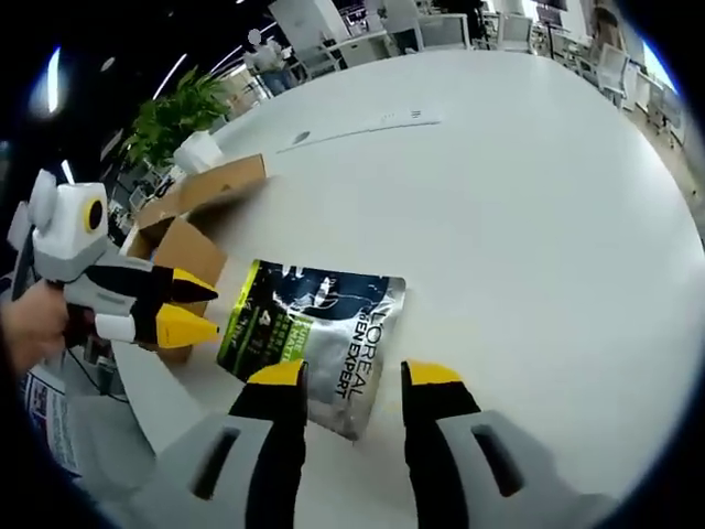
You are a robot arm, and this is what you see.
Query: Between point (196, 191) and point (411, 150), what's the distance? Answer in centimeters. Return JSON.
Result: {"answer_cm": 25.5}
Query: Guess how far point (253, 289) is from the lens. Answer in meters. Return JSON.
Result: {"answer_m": 0.215}
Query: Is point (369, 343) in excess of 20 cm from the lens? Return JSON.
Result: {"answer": false}
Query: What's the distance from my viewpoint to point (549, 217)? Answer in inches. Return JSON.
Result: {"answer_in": 5.6}
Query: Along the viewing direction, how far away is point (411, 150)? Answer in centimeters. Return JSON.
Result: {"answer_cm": 24.6}
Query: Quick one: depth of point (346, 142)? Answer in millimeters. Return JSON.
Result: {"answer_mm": 309}
